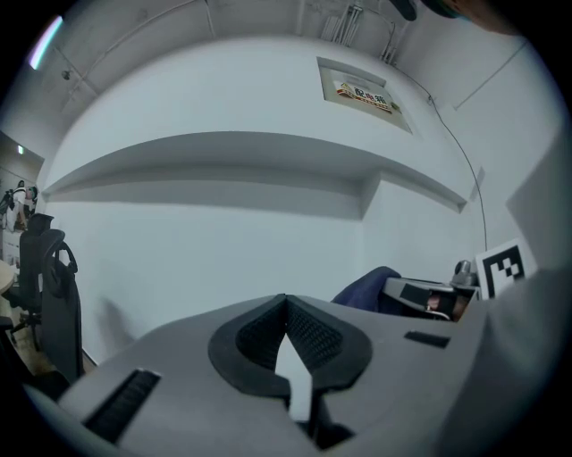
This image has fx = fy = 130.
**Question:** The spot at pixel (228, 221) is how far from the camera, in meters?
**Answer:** 0.42m.

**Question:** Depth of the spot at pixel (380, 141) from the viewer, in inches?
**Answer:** 13in.

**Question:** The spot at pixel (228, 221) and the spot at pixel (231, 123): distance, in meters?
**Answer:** 0.29m.

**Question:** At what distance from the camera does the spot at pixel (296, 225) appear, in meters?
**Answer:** 0.44m.

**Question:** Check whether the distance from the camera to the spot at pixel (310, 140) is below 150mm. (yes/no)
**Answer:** No.

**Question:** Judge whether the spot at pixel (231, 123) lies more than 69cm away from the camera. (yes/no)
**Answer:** No.

